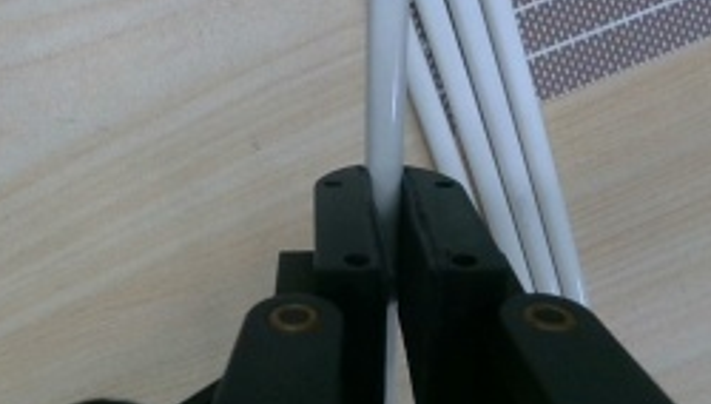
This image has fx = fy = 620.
Prompt: Please estimate how far point (681, 234) lies from point (473, 331). I need it in m.
Response: about 0.123 m

Prompt: Please report the distance between the lens and point (319, 69). I need it in m.
Response: about 0.162 m

Prompt: Tell me how far into the scene point (197, 109) sits, measured from the camera. I need it in m.
Response: about 0.162 m

